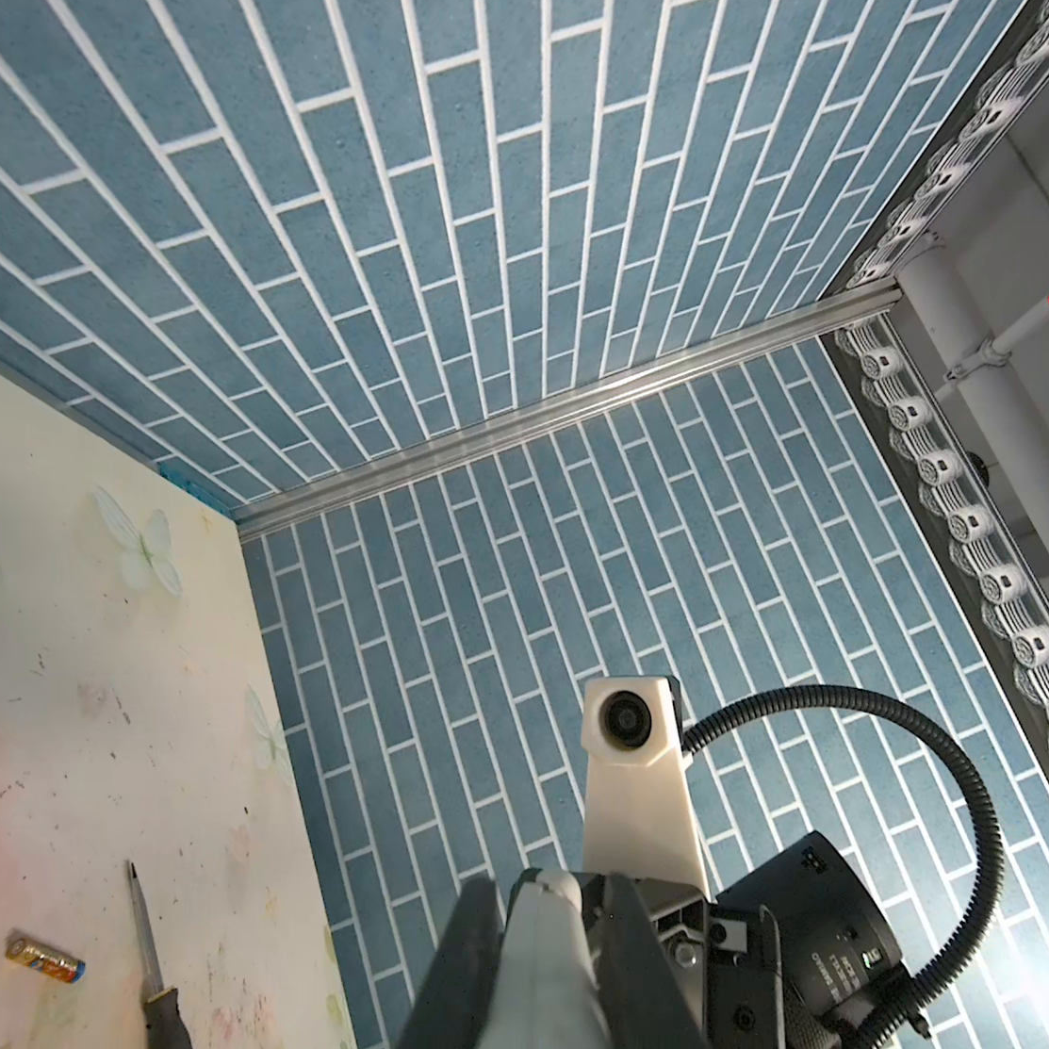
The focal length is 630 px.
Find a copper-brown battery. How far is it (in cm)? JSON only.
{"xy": [42, 958], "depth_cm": 32.2}
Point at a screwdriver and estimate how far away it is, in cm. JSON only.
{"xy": [162, 1005], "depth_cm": 38.6}
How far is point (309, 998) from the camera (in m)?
0.587
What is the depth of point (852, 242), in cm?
77.1
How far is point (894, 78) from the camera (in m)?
0.536
